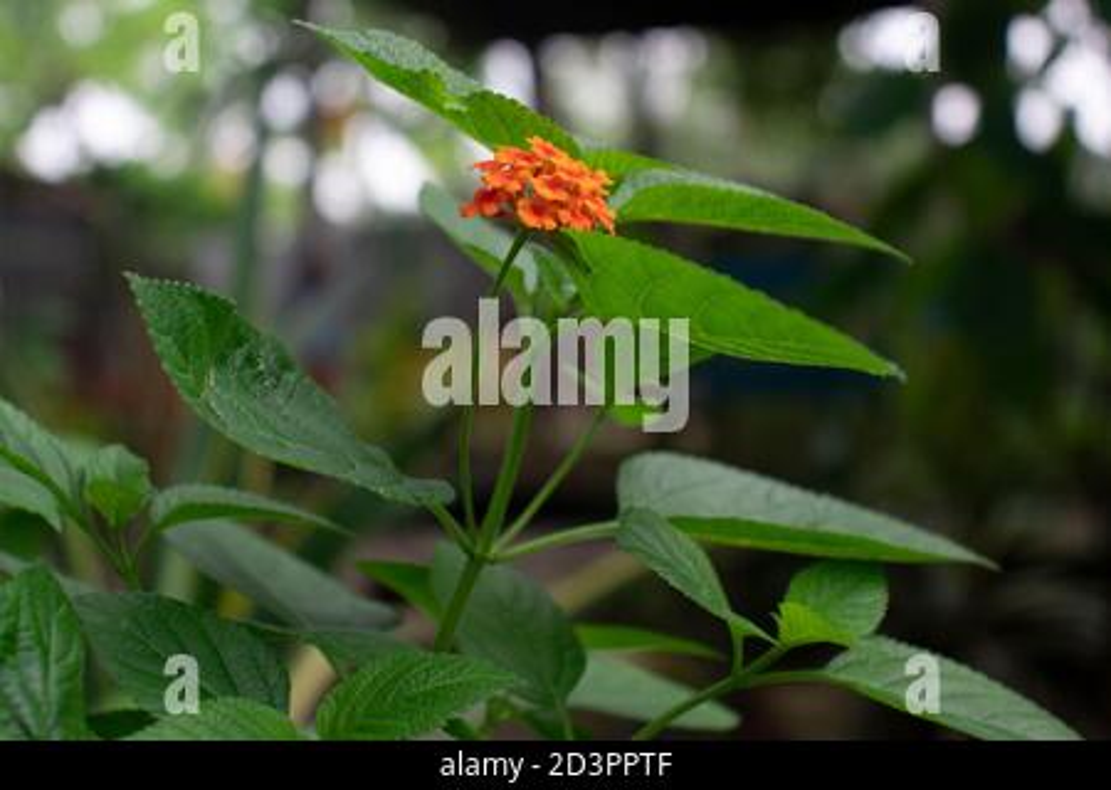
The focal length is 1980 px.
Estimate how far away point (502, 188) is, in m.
0.322
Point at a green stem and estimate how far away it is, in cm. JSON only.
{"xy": [475, 391], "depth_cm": 34.4}
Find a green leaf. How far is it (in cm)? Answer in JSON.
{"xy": [771, 512], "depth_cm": 37.9}
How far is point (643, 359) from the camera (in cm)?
35.3
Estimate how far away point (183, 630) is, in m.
0.335
